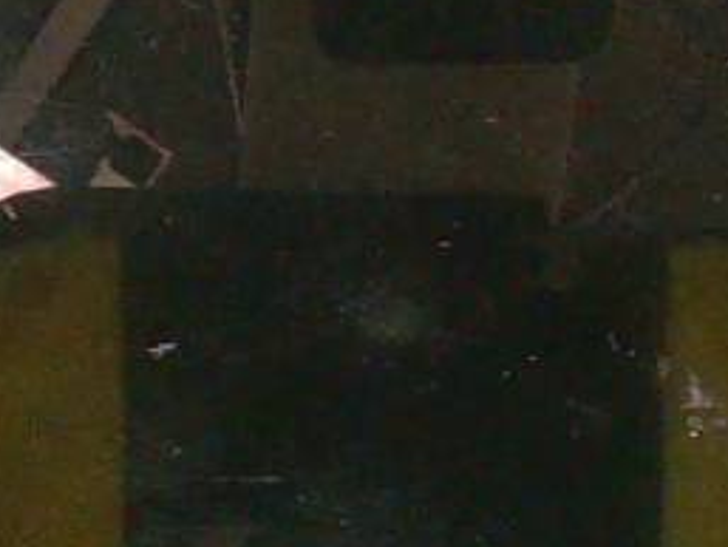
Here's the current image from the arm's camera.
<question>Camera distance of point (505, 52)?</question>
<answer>The depth of point (505, 52) is 7.6 cm.</answer>
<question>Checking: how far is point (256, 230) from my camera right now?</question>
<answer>Point (256, 230) is at a depth of 8.2 cm.</answer>
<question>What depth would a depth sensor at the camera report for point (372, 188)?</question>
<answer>The image puts point (372, 188) at a depth of 8.0 cm.</answer>
